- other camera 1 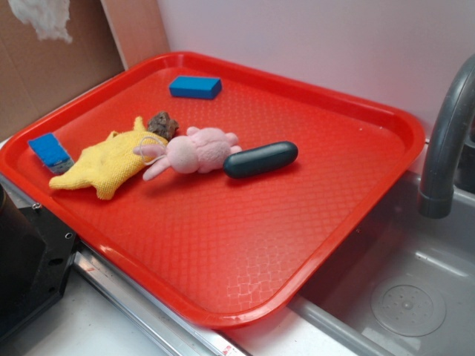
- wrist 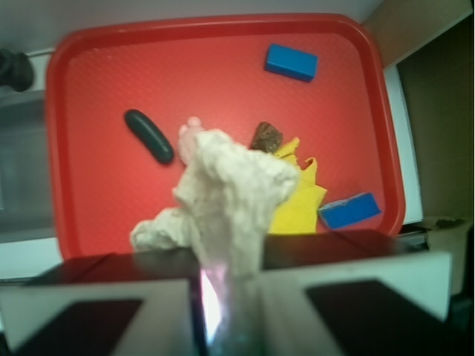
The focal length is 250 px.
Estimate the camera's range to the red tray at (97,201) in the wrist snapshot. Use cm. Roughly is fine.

28

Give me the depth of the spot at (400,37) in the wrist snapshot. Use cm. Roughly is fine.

29

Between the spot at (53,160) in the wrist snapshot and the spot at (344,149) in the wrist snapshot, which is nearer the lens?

spot at (53,160) in the wrist snapshot

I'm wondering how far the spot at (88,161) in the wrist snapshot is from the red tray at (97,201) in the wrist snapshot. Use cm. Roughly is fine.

5

